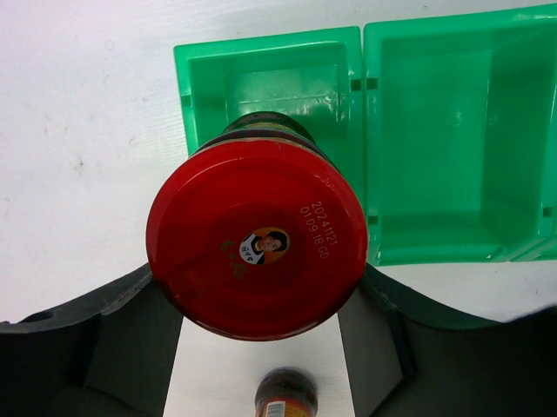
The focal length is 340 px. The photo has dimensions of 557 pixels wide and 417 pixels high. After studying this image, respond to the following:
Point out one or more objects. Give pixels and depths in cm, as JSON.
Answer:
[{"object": "red-capped jar", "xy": [255, 248], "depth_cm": 9.9}]

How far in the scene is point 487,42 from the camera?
23.1 cm

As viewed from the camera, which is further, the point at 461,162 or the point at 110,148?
the point at 110,148

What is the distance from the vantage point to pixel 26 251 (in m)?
0.366

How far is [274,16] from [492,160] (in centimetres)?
21.3

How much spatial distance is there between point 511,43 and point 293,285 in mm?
240

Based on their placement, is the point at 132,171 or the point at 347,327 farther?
the point at 132,171

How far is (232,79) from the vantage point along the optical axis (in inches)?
11.10

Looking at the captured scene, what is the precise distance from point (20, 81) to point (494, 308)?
0.501m

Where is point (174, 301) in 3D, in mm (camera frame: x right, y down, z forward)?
(-32, 28, 107)

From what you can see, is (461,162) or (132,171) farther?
(132,171)

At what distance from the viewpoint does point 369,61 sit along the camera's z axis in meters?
0.208

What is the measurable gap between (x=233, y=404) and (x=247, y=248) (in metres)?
0.360

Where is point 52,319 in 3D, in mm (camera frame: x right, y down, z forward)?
(-46, 22, 70)

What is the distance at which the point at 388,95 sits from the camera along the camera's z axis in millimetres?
282

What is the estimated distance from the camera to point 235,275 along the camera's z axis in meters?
0.102

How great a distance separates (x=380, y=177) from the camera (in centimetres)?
22.7

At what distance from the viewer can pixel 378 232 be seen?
235mm
